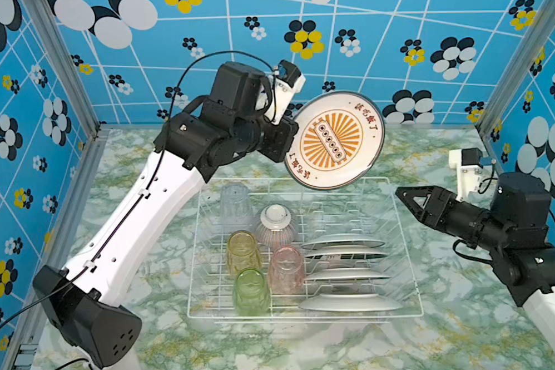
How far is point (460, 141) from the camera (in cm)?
119.2
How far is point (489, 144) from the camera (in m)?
1.240
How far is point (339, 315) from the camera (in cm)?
87.9
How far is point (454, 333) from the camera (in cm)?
84.9
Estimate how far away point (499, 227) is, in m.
0.601
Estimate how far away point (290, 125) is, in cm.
62.1
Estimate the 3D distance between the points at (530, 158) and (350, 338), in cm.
66.6
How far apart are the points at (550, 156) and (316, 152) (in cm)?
63.6
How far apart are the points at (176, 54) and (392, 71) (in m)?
0.591
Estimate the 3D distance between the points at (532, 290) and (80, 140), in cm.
115.0
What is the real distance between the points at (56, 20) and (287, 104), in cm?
70.5
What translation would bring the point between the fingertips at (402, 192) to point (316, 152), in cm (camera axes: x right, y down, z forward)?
-15.3, -7.4, 2.4
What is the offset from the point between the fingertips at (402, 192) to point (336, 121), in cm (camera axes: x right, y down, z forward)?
-12.0, -13.0, 0.2
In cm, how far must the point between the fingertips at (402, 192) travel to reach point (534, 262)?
24.9
